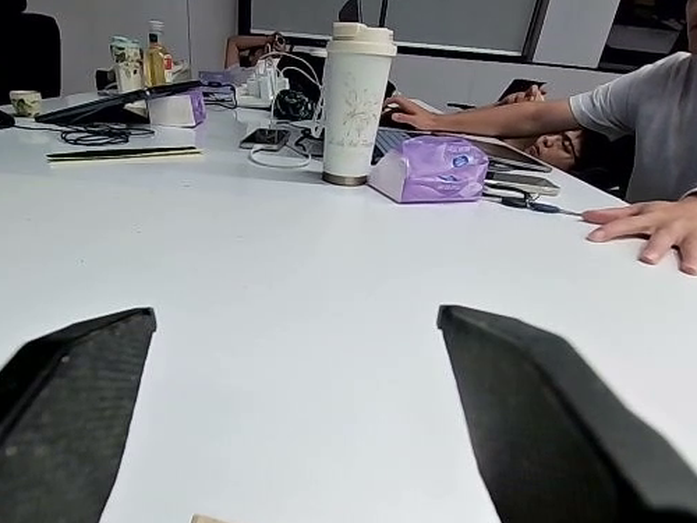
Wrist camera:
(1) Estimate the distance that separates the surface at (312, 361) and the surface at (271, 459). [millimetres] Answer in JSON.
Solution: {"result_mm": 69}
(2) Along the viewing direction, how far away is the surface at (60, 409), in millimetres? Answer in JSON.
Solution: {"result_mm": 60}
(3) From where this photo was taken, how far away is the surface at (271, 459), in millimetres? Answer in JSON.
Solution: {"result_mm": 173}
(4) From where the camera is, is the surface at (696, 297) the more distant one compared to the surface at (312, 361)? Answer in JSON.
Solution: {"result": true}
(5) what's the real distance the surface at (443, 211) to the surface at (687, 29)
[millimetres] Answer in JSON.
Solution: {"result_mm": 652}
